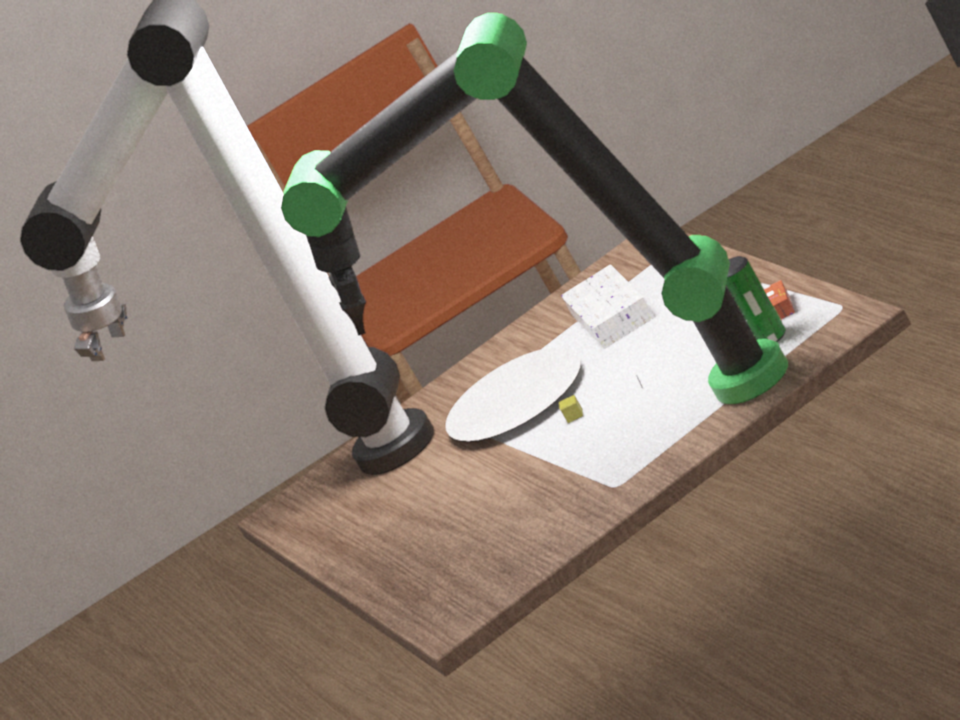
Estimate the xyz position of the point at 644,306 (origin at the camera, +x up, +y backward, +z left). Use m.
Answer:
(0.082, -5.465, -0.253)

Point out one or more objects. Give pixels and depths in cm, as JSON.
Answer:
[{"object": "box", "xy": [607, 306], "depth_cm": 549.4}, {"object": "plate", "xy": [512, 393], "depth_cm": 549.3}]

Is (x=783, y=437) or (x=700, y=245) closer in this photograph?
(x=700, y=245)

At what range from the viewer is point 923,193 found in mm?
7316

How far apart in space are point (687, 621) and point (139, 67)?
5.443 ft

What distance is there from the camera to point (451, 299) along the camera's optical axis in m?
6.835

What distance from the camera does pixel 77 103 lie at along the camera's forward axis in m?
7.351

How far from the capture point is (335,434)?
7.714 meters

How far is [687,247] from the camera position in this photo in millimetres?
5012

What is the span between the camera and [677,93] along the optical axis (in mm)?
7708

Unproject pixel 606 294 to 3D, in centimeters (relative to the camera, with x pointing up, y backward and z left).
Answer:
(10.2, -553.4, -19.7)

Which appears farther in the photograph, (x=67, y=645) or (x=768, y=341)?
(x=67, y=645)

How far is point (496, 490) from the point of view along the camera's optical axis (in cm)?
524.3

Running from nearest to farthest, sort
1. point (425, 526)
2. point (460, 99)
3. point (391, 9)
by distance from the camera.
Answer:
point (460, 99) < point (425, 526) < point (391, 9)

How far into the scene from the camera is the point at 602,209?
4.991 meters

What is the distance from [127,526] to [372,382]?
2308 millimetres

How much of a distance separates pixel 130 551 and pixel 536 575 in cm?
283.6

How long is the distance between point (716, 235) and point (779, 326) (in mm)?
2486
